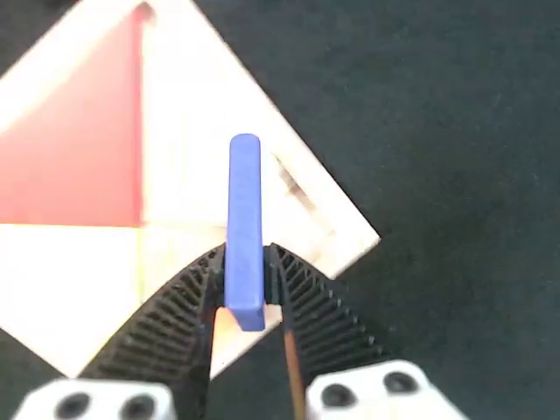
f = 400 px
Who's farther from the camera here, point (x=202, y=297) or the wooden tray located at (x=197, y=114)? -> wooden tray located at (x=197, y=114)
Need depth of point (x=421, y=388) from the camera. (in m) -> 0.075
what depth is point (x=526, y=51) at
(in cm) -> 14.9
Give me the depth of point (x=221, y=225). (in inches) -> 5.8
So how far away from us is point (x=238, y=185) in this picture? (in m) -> 0.122
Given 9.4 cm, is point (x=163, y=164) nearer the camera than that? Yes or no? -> No.
